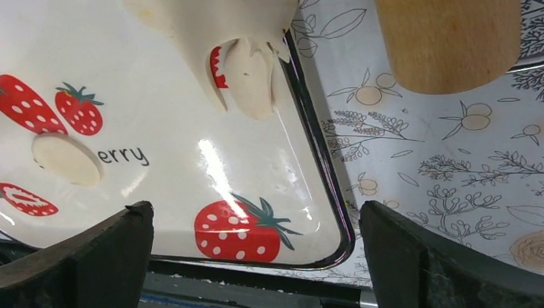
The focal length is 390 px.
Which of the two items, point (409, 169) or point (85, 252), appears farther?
point (409, 169)

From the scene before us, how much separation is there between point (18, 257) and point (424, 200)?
485 millimetres

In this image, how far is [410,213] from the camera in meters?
0.229

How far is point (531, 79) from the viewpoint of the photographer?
15.7 centimetres

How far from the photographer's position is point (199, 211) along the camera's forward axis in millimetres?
280

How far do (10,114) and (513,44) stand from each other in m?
0.288

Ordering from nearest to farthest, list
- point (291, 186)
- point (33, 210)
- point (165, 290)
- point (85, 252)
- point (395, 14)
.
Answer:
point (85, 252) → point (395, 14) → point (291, 186) → point (33, 210) → point (165, 290)

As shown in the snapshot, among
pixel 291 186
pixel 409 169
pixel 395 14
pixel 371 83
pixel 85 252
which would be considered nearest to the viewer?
pixel 85 252

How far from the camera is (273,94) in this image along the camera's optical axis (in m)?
0.187

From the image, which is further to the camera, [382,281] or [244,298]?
[244,298]

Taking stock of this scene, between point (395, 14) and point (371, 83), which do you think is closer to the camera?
point (395, 14)

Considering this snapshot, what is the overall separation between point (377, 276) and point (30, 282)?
0.334ft

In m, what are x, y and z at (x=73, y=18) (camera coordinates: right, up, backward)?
(-0.098, 0.067, -0.190)

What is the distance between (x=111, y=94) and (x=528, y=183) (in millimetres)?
222

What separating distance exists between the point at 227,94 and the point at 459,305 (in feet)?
0.478

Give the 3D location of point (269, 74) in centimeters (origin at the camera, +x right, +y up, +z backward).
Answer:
(-0.1, 3.5, -17.6)

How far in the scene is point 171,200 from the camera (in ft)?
0.923

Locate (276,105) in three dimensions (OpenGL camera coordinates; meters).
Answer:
(0.002, 0.023, -0.193)

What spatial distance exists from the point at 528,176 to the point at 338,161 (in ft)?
0.295

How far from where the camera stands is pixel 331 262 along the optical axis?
0.254m

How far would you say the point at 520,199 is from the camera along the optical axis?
20.1 centimetres

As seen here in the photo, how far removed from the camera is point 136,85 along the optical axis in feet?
0.691

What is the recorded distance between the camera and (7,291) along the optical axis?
0.217 feet
